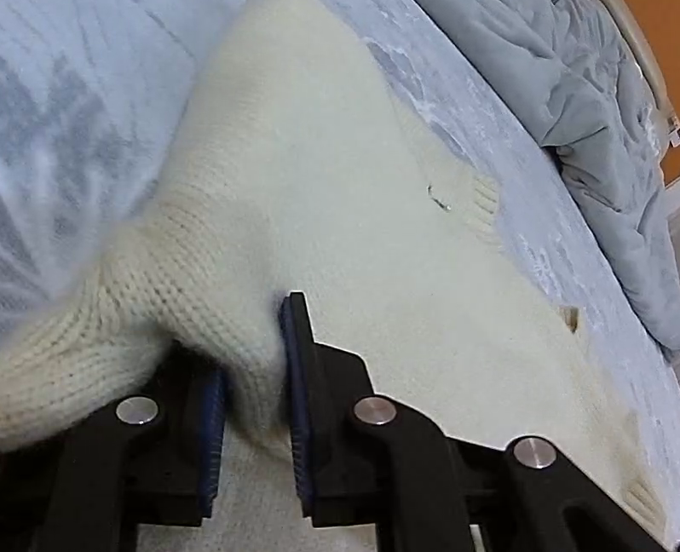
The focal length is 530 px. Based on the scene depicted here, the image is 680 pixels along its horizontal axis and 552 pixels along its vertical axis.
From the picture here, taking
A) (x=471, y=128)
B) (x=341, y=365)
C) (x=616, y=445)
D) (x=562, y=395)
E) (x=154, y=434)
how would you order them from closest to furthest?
(x=154, y=434)
(x=341, y=365)
(x=562, y=395)
(x=616, y=445)
(x=471, y=128)

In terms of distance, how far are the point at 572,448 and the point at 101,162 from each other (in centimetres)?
29.0

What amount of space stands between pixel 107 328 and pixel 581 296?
51.1cm

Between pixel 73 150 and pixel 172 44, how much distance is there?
2.80 inches

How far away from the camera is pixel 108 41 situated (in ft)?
0.434

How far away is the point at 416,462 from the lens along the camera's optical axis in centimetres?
7.3

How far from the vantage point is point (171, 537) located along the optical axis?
0.285ft

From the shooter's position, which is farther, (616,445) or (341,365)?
(616,445)

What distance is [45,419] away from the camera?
0.229 feet

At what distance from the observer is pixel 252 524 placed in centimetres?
10.2

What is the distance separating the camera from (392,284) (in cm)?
18.8

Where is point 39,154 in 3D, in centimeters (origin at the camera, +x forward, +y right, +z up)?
(9.9, -6.6, 2.5)

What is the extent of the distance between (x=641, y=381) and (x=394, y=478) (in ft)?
2.375

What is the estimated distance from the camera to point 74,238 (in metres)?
0.098

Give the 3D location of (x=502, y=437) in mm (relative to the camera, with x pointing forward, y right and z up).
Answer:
(213, 72, -72)

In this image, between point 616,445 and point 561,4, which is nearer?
point 616,445

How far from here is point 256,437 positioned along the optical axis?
4.24 inches

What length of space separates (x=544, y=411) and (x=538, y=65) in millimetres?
728

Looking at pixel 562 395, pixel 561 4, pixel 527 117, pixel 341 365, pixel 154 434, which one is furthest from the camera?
pixel 561 4

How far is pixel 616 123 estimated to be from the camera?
838 millimetres

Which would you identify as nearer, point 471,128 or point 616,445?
point 616,445

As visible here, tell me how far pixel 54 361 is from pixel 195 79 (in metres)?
0.114

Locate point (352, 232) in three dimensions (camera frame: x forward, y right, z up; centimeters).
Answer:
(17.9, 0.4, 1.5)
